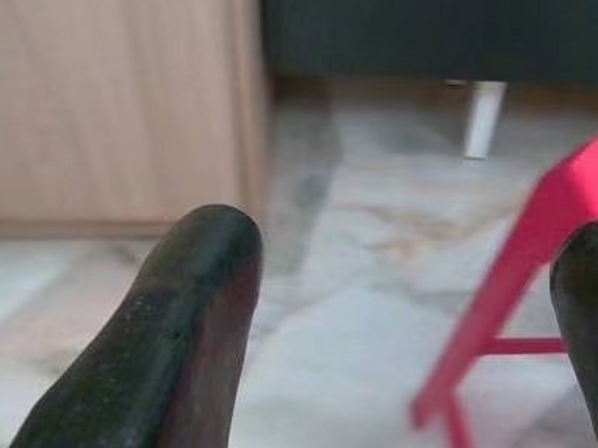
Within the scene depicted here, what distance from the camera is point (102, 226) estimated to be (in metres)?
0.88

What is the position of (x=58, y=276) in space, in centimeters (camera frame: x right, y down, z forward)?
(-32.7, 7.2, 90.3)

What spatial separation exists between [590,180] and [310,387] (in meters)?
0.48

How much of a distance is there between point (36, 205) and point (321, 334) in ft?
1.32

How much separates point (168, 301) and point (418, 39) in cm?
83.2

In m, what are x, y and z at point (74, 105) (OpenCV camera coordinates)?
(-0.248, -0.131, 0.733)

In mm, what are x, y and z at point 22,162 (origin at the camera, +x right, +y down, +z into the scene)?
(-329, -74, 795)

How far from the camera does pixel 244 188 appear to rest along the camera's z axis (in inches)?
32.11

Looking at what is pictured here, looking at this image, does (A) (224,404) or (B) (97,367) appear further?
(A) (224,404)

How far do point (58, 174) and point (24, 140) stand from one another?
58 mm

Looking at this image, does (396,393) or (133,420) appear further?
(396,393)

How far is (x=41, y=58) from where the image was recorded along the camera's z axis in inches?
27.20

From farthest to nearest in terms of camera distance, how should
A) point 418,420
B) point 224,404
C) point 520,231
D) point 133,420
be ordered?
1. point 418,420
2. point 520,231
3. point 224,404
4. point 133,420

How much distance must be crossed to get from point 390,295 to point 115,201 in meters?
0.39

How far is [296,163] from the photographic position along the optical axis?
1.07m

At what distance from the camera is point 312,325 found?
0.85 meters

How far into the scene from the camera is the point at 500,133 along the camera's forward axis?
1140 mm

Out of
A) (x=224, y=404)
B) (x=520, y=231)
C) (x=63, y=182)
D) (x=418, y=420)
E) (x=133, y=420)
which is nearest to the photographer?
(x=133, y=420)

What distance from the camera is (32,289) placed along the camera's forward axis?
0.89 meters

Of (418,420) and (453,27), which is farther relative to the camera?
(453,27)

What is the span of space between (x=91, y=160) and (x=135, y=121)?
8.7 centimetres

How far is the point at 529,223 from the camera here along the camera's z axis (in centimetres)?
47.1

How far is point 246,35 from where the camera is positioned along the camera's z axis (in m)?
0.68
